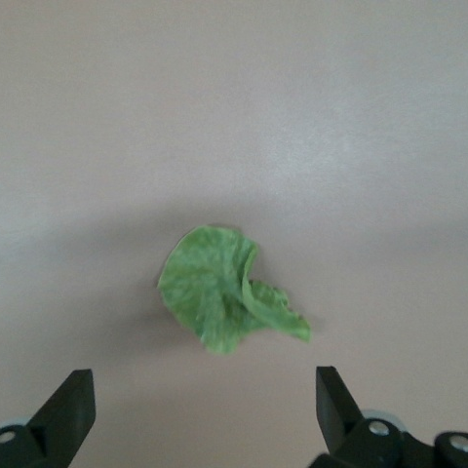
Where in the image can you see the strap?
I can't answer that: there isn't a strap in the photo.

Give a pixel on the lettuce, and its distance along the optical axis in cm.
(224,291), 36.3 centimeters

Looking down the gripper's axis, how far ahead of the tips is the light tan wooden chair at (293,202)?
I don't see the light tan wooden chair anywhere in the frame.

